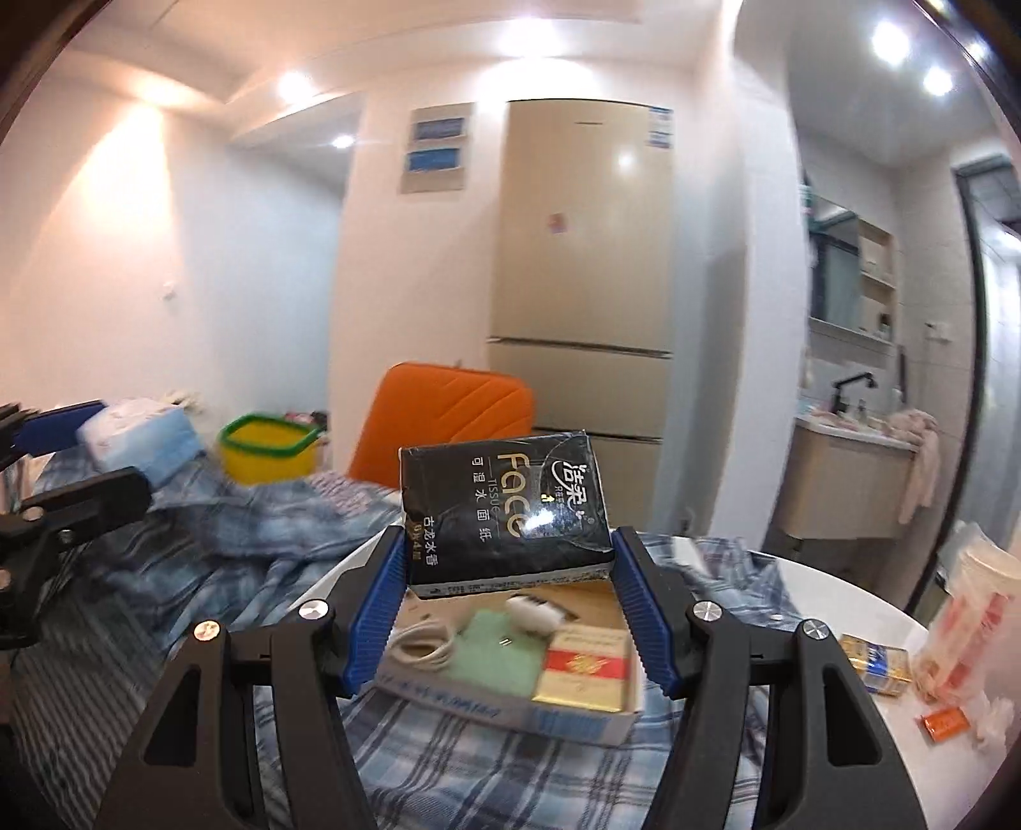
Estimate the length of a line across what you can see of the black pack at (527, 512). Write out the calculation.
Physical size ≈ 6.2 cm
Opposite edges: (404, 524), (605, 506)
Size in the image = √((605 - 404)² + (524 - 506)²) = 202 px
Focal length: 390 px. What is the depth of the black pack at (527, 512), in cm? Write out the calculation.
Distance from the camera = focal length · physical size / size in the image = 390 · 6.2 / 202 = 12.0 cm
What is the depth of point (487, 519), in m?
0.115
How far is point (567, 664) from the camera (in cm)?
23.3
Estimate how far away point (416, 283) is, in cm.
163.7
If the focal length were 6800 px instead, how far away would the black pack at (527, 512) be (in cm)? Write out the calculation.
Distance from the camera = focal length · physical size / size in the image = 6800 · 6.2 / 202 = 208.7 cm
